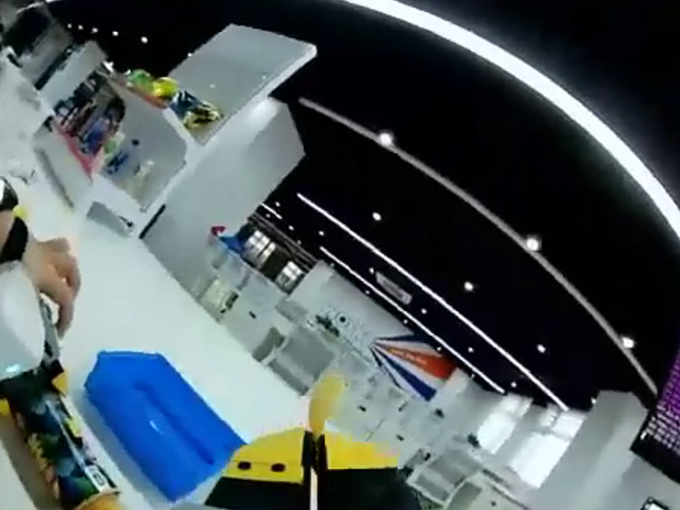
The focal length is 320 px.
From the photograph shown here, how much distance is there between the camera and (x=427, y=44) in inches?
77.56

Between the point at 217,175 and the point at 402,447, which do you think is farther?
the point at 217,175

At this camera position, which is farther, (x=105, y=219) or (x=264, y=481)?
(x=105, y=219)

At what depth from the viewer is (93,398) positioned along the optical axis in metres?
0.319

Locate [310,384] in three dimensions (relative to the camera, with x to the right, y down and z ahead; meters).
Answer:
(-0.228, 1.042, 2.421)

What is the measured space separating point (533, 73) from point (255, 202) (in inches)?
131.18

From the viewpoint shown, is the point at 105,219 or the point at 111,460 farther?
the point at 105,219

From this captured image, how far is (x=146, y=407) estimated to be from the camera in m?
0.416

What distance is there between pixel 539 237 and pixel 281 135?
2.916 m

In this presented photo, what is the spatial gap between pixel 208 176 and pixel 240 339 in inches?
61.77

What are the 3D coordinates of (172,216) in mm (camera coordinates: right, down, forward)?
(-1570, -387, 2718)

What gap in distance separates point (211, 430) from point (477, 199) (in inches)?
115.97

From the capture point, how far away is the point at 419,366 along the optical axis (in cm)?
545.3

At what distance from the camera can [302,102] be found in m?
3.314

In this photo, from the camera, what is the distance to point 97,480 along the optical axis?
0.552ft

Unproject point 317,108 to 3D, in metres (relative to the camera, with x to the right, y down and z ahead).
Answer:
(-0.217, -1.610, 3.253)

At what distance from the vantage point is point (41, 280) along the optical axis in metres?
0.192

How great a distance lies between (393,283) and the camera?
18.079ft

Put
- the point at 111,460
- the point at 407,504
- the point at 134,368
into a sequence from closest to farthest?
the point at 407,504 < the point at 111,460 < the point at 134,368

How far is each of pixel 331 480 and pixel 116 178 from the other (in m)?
1.588

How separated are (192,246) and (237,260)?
1.913ft

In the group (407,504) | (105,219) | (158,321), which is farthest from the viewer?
(105,219)

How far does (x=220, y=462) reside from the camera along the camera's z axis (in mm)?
348
